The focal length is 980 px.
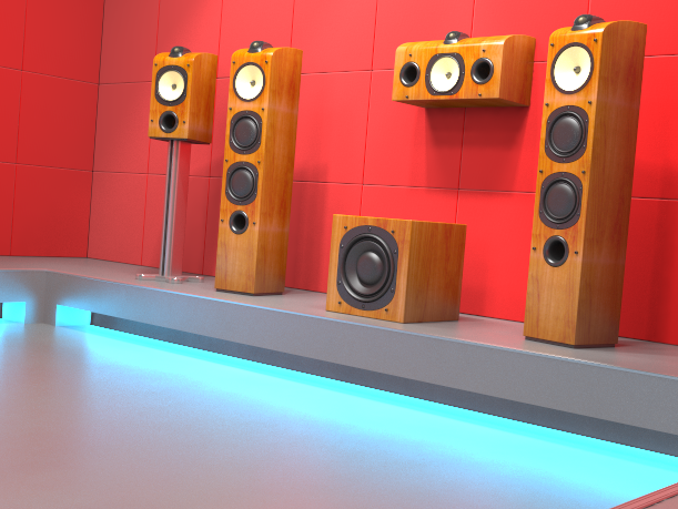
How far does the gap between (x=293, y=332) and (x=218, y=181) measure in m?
1.63

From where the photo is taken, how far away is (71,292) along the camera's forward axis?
4393 millimetres

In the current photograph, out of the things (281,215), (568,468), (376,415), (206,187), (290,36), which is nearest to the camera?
(568,468)

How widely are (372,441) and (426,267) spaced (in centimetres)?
97

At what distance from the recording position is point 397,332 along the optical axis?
3213 millimetres

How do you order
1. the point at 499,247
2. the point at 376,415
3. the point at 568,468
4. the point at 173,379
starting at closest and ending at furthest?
the point at 568,468, the point at 376,415, the point at 173,379, the point at 499,247

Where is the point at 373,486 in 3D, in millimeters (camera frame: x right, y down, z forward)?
(78, 526, 2235)

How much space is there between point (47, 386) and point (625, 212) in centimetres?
192

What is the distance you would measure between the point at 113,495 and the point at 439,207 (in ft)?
7.73

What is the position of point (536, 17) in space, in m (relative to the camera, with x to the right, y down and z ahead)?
(0.75, -0.91, 3.80)

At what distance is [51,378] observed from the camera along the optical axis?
319cm

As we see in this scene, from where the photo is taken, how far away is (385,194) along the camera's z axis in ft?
14.0

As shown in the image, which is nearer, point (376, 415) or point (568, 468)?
point (568, 468)

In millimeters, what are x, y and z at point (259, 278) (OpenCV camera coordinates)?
(-329, 100, 4032)

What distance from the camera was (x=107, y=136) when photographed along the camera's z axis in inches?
218

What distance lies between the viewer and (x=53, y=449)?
2310 mm

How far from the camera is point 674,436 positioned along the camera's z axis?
2.83 m

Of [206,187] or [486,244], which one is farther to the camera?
[206,187]

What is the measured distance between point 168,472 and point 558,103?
174 centimetres

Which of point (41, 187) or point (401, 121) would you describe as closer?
point (401, 121)

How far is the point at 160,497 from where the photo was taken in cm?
201

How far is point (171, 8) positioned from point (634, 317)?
2.98 metres

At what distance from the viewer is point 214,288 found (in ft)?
13.9
